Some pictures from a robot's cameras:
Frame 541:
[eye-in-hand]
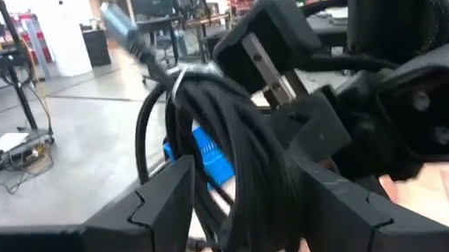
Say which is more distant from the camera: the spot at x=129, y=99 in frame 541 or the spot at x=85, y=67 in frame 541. spot at x=85, y=67 in frame 541
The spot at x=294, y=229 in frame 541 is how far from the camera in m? 0.10
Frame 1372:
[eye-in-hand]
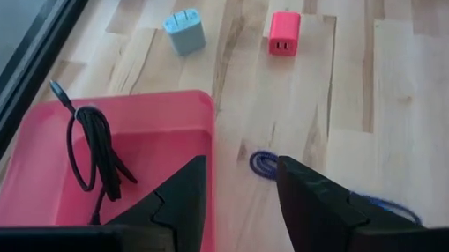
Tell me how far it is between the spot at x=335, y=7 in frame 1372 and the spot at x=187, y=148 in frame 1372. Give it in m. 0.26
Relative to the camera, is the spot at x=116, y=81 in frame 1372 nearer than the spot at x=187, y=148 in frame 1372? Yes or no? no
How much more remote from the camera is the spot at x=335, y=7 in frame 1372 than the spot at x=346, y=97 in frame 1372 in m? 0.05
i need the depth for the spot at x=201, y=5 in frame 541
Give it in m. 4.17
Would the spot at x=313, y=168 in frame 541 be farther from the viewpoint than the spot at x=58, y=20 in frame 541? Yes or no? no
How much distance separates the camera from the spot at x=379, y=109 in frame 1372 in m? 0.30
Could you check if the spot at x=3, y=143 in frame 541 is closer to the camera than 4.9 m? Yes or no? yes
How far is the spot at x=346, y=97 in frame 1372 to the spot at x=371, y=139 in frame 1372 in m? 0.05
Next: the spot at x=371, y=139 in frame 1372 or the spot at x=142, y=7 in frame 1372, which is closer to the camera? spot at x=371, y=139 in frame 1372
